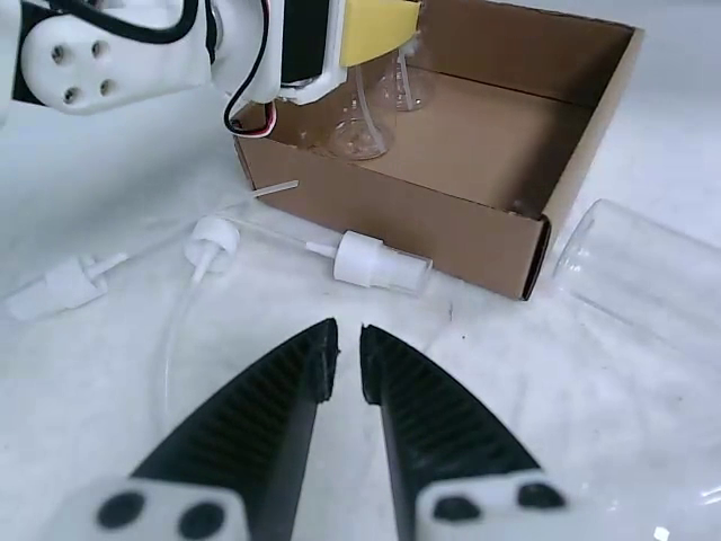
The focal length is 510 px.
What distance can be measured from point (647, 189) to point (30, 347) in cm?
31.1

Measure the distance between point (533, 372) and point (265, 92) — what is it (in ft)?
0.502

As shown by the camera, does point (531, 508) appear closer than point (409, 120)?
Yes

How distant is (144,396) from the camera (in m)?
0.216

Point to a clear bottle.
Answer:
(642, 272)

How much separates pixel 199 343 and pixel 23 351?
8.5cm

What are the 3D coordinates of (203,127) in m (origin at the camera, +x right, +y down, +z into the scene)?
(-0.098, -0.087, 0.332)

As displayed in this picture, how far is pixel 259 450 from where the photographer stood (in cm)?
9.0

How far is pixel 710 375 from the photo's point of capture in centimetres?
19.9

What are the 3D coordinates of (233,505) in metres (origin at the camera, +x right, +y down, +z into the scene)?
(-0.017, 0.035, 0.074)

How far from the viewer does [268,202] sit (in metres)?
0.277

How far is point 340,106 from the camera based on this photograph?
0.311 meters

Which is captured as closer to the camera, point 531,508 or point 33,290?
point 531,508

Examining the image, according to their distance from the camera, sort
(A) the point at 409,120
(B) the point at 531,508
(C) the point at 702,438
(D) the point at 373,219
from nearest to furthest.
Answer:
(B) the point at 531,508 < (C) the point at 702,438 < (D) the point at 373,219 < (A) the point at 409,120

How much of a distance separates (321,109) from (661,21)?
26.1 cm

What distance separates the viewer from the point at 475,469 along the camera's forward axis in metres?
0.083

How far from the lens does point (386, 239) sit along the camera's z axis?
0.247 meters

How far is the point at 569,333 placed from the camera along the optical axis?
21.6 centimetres
